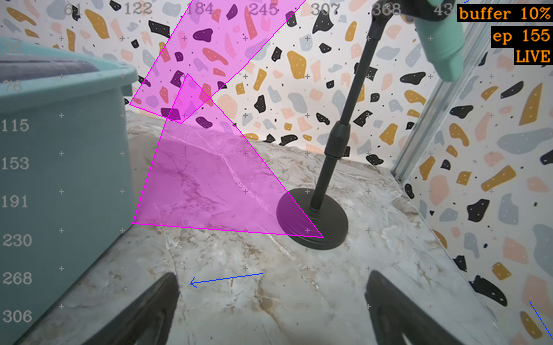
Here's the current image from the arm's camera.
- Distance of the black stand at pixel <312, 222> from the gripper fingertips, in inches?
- 7.7 in.
